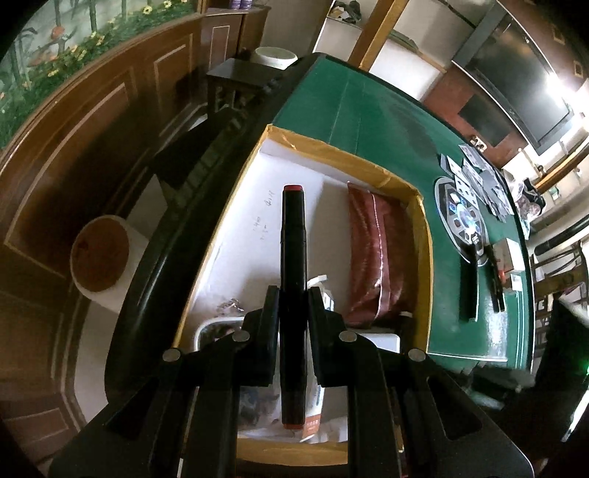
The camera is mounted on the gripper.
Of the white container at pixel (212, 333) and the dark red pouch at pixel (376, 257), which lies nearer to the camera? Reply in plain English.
Pretty sure it's the white container.
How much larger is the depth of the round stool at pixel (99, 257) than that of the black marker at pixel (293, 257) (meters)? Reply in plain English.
Around 0.375 metres deeper.
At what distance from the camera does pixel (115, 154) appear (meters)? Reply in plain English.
Depth: 0.663 metres.
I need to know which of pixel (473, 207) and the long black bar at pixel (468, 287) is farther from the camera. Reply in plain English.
That's pixel (473, 207).
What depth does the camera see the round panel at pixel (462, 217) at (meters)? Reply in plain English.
Around 0.346 metres.
